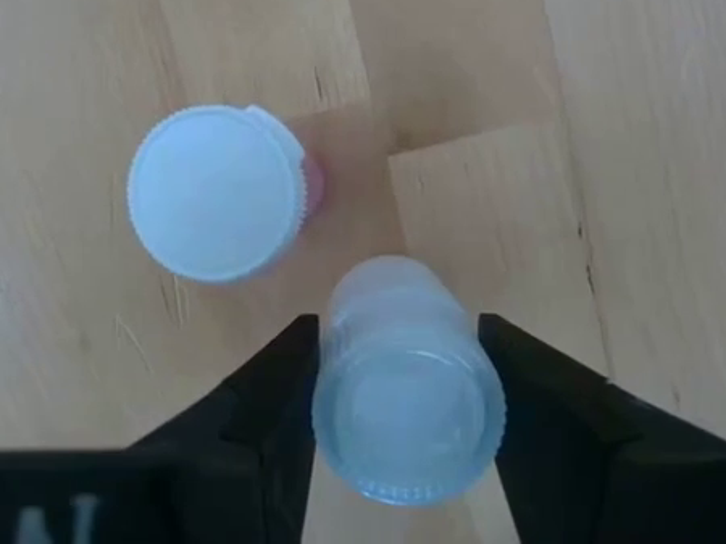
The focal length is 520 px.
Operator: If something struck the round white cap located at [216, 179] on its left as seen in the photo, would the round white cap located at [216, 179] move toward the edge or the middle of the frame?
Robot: The middle
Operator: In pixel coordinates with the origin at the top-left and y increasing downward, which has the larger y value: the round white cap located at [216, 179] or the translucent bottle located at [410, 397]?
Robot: The translucent bottle
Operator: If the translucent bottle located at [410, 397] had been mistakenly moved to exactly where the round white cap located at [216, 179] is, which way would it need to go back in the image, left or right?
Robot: Right
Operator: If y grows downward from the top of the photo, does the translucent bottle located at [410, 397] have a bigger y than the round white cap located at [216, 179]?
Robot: Yes
